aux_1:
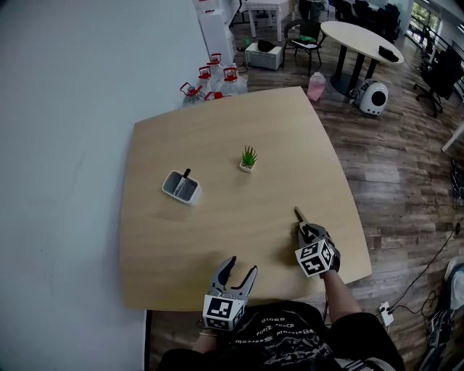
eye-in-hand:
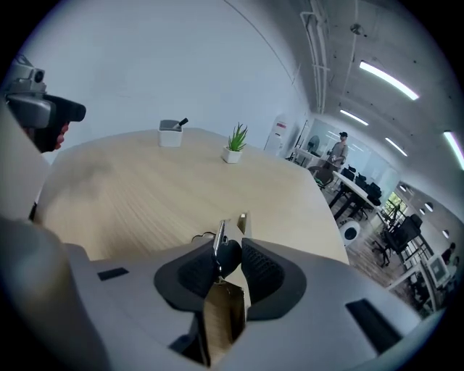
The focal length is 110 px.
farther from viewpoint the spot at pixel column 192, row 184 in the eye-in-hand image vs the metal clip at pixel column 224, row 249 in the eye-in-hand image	The spot at pixel column 192, row 184 in the eye-in-hand image.
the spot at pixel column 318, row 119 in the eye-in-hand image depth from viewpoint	347 cm.
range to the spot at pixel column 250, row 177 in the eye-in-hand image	33 cm.
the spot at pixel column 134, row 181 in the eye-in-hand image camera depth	19 cm.
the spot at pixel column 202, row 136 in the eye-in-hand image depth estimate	65 cm.
